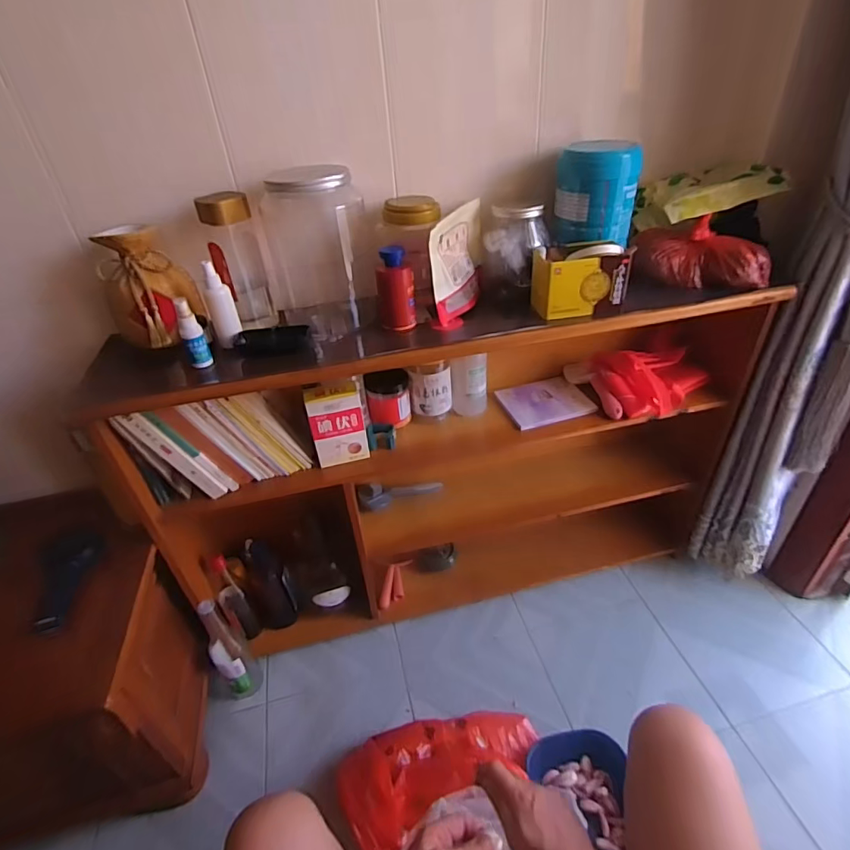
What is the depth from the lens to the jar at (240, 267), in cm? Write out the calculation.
Edges: (219, 192), (258, 327)
Physical size across the view ≈ 22.4 cm
Size in pixels = √((258 - 219)² + (327 - 192)²) = 141 px
Focal length ≈ 490 px
Depth = focal length · physical size / size in pixels = 490 · 22.4 / 141 = 77.8 cm
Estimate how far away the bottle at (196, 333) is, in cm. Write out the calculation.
Edges: (177, 297), (206, 368)
Physical size across the view ≈ 11.0 cm
Size in pixels = √((206 - 177)² + (368 - 297)²) = 77 px
Depth = focal length · physical size / size in pixels = 490 · 11.0 / 77 = 70.0 cm
